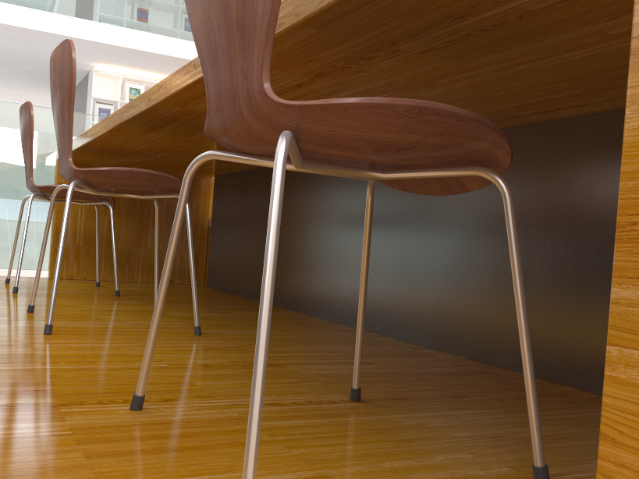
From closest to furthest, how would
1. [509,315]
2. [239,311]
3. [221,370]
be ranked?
[221,370] → [509,315] → [239,311]

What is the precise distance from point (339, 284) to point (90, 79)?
25.6ft

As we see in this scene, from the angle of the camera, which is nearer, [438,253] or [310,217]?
[438,253]

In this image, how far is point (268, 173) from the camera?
2.84 meters

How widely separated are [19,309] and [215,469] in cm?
146

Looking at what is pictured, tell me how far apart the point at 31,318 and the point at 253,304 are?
3.31 feet

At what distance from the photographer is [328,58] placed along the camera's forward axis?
1.14 meters

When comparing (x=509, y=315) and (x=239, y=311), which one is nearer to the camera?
(x=509, y=315)

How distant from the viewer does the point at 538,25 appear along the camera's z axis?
913 millimetres

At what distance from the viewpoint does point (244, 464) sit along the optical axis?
0.61 m

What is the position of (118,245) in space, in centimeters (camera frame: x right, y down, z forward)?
(-98, 3, 335)

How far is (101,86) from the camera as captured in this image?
9.23 m

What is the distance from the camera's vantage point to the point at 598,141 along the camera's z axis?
1.40 meters

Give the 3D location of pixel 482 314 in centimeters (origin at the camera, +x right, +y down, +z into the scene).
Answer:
(39, 18, 166)

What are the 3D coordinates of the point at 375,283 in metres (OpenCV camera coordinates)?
(0.17, 0.13, 2.07)

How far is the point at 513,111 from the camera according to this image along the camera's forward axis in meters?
1.45

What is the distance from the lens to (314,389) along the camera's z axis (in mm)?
1196

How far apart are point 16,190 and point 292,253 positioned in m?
1.45

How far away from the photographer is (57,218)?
3.22 meters

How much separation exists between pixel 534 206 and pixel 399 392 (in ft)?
1.87

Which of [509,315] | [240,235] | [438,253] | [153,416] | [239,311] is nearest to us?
[153,416]

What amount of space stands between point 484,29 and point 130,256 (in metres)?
2.72

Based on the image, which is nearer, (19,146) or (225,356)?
(225,356)
